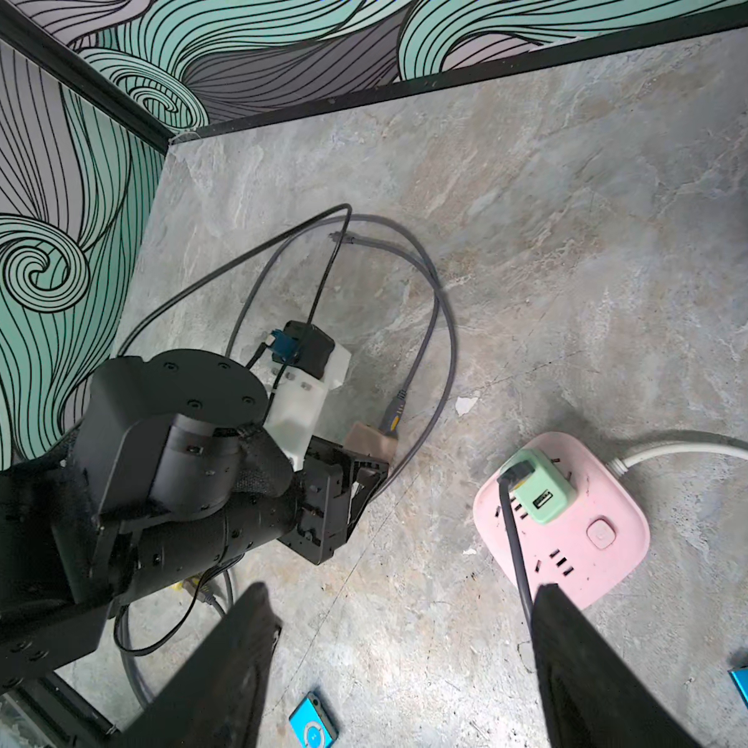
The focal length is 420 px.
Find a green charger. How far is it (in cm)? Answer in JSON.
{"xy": [544, 494], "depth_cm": 25.3}
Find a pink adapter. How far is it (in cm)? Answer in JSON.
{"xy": [581, 551], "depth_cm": 27.8}
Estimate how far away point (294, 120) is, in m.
0.57
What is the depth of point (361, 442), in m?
0.38
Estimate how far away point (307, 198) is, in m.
0.51
